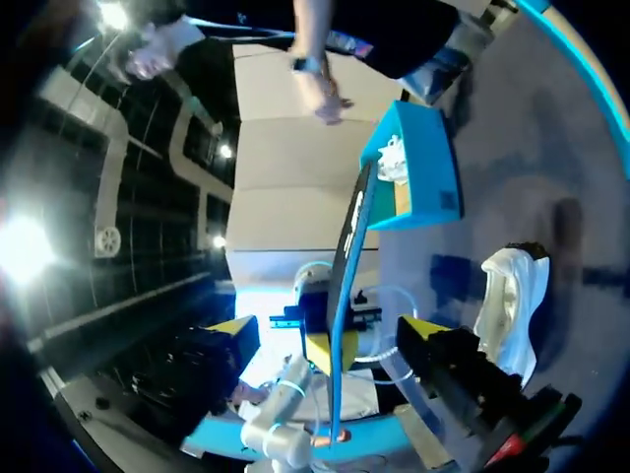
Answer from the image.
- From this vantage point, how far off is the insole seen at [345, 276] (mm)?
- about 118 mm
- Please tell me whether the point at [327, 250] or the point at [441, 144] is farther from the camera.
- the point at [327, 250]
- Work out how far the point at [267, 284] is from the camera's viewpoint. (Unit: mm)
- about 2042 mm
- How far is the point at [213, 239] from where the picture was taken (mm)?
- about 5296 mm
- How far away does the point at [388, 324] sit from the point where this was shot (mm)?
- about 856 mm
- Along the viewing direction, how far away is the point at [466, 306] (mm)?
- about 383 mm
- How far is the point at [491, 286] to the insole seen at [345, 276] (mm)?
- about 274 mm
